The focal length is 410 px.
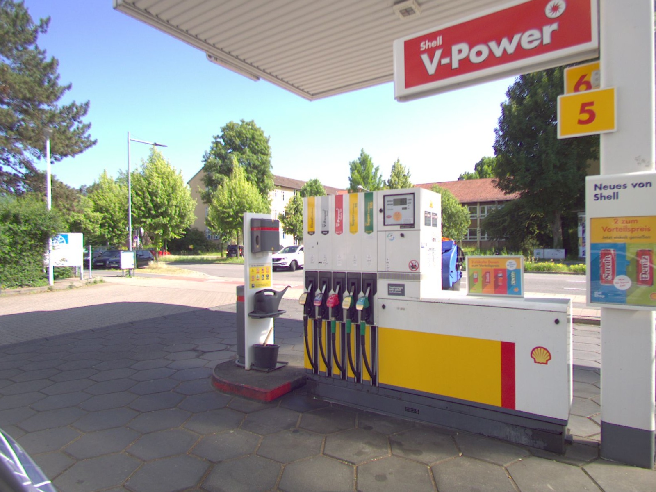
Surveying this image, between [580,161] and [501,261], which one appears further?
[580,161]

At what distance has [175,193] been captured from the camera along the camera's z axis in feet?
97.7

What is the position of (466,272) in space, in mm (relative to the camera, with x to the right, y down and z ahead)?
(1115, 209, 3281)

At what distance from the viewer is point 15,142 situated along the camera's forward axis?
65.9 feet

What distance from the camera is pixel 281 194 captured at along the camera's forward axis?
7887cm

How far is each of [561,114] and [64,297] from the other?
14738 millimetres

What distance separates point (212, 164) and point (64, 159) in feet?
135

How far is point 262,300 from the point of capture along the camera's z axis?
11.4m

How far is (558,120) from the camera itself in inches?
109

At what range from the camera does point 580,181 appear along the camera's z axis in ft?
111

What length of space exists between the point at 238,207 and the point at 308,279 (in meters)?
32.4

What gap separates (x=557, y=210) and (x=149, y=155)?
34.1 metres

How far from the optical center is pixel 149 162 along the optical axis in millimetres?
29297

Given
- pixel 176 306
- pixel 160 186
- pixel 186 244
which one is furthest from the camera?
pixel 186 244

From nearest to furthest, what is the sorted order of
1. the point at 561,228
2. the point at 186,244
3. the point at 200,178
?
the point at 561,228
the point at 186,244
the point at 200,178

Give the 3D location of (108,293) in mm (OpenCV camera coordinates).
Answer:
(-7578, 1589, 14264)

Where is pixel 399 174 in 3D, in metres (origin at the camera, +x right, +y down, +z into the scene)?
(6.36, -6.07, 35.88)

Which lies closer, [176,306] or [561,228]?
[176,306]

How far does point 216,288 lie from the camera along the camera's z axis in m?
15.7

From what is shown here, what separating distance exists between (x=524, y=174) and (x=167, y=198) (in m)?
28.4

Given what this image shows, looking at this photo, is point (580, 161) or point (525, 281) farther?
point (580, 161)

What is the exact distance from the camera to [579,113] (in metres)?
2.81

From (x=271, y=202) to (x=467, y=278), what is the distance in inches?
2625
